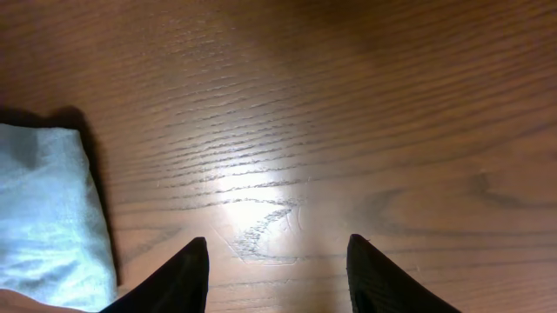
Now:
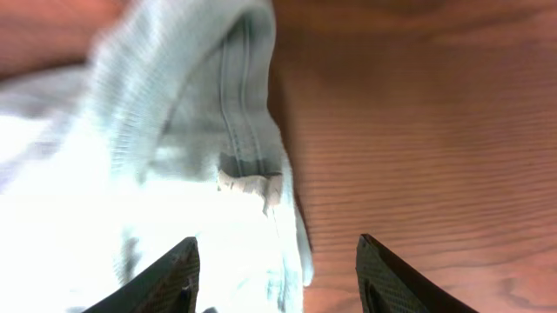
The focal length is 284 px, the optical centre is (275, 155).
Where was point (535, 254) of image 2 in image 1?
[517, 140]
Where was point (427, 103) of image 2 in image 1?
out of view
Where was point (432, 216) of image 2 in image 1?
[349, 112]
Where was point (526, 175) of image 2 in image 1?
[477, 35]
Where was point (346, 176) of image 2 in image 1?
[228, 82]
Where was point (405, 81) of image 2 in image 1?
out of view
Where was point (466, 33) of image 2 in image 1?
out of view
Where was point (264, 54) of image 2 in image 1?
out of view
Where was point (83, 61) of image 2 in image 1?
out of view
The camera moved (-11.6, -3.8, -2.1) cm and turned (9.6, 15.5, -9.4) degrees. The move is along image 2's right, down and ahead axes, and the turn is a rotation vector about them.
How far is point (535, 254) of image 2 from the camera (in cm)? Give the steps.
Match in image 1: (517, 140)
Lens distortion: small
Without the rotation = (517, 140) rotated by (-9.6, -15.5, 9.4) degrees = (405, 215)
Shift in x = 405 - 535 = -130 px
Pixels from centre = 405 - 275 = 130 px
Depth = (focal length * move right - pixels from centre * move ahead) / shift = (284 * (-11.6) - 130 * (-2.1)) / (-130) = (-3294.4 - (-273)) / (-130) = -3021.4 / (-130) = 23.2 cm
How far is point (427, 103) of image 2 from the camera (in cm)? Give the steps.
Match in image 1: out of view, so can't triangulate
Depth ~ 18.3 cm
